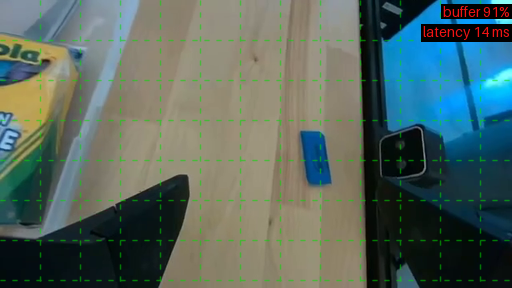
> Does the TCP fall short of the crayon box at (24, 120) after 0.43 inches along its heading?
Yes
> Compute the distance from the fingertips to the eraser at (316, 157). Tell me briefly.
roughly 5.0 inches
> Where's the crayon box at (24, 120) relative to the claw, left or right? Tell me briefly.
It's left for the crayon box at (24, 120).
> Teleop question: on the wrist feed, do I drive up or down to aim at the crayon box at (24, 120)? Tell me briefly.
Up, in the image.
